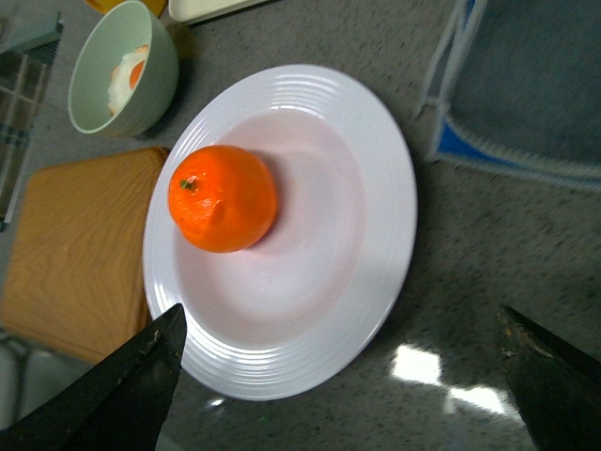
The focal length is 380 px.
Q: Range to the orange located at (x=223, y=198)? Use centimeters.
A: Estimated at 23.0 cm.
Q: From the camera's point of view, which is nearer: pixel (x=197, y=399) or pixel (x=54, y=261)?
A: That would be pixel (x=197, y=399).
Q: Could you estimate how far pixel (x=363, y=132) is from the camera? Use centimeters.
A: Around 22.0 cm.
